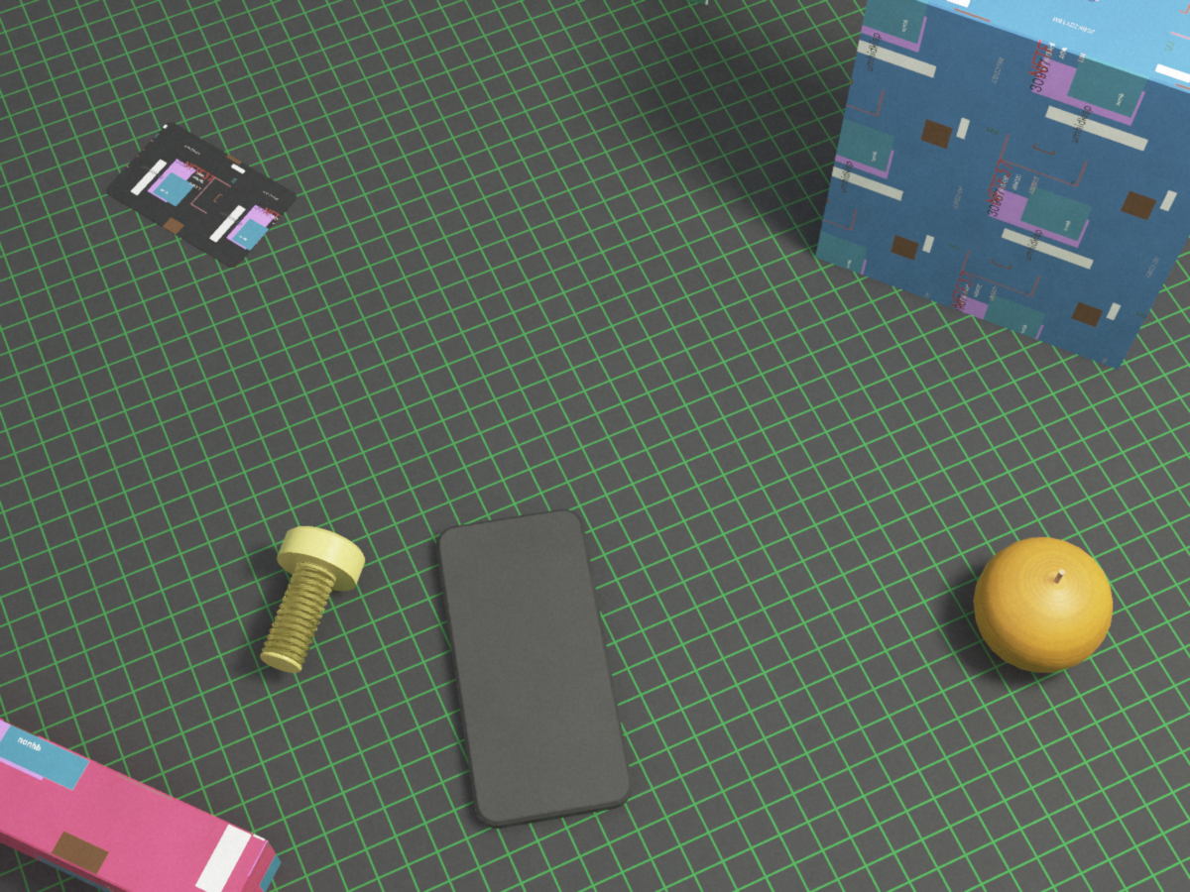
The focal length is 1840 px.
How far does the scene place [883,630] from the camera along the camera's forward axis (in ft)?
2.774

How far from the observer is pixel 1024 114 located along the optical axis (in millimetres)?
777

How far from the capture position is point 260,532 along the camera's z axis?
34.14 inches

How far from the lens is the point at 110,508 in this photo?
873 mm

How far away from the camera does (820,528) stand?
2.850ft

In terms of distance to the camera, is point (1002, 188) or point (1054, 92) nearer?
point (1054, 92)

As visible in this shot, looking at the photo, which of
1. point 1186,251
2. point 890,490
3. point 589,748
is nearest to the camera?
point 589,748

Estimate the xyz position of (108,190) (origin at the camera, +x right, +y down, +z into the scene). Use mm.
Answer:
(-252, -132, 953)

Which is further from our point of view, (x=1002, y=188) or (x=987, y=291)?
(x=987, y=291)

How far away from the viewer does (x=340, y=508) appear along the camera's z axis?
87.3 cm

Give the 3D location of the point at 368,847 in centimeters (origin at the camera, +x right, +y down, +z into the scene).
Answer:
(-9.9, 17.5, 80.0)

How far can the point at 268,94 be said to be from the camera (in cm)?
98.1

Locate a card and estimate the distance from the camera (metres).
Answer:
[201, 194], 0.952 metres

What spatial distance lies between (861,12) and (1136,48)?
0.292 metres

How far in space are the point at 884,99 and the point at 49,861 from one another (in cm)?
48.9

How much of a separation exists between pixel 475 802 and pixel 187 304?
11.75 inches

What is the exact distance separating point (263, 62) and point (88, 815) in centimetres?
42.6

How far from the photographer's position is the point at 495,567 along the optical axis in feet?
2.790
